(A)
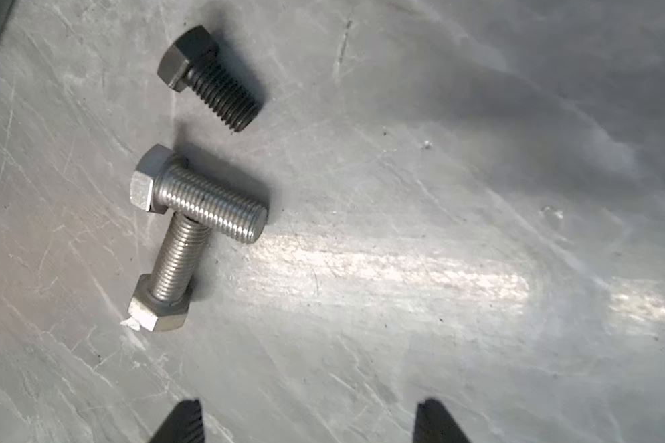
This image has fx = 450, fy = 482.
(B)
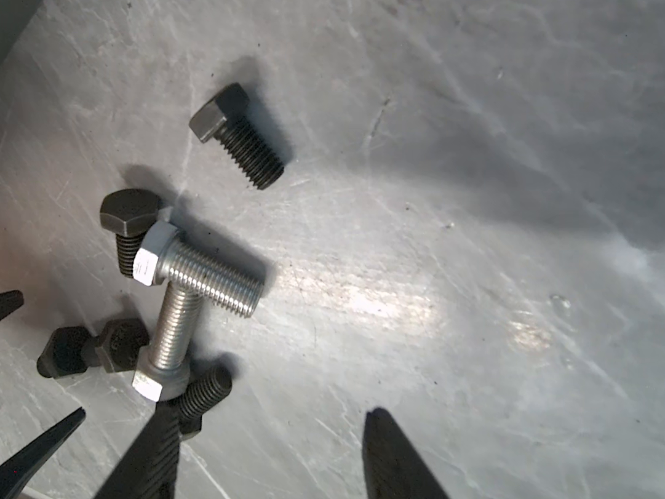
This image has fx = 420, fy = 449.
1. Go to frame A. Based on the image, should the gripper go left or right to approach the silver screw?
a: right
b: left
b
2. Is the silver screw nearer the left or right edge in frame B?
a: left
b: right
a
